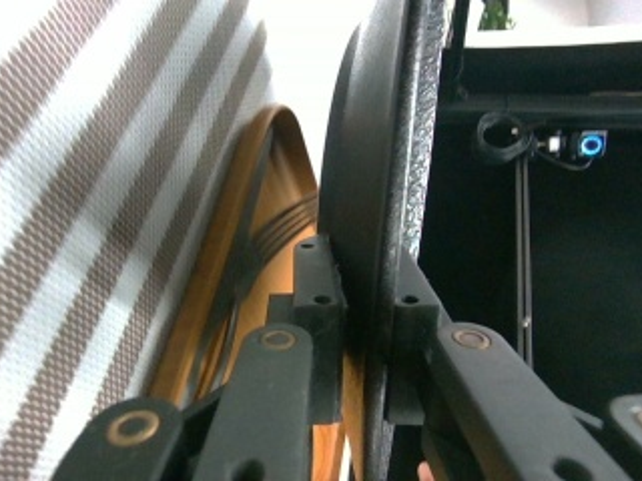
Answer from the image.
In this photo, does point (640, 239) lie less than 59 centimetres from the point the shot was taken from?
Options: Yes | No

No

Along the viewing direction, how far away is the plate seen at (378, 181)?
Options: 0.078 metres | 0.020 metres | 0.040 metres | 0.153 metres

0.078 metres

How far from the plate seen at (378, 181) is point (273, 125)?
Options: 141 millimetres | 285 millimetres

141 millimetres

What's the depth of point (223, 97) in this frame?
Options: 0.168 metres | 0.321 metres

0.168 metres

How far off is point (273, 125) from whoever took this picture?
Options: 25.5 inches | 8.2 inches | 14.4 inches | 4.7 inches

8.2 inches

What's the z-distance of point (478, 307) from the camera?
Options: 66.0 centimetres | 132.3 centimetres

132.3 centimetres

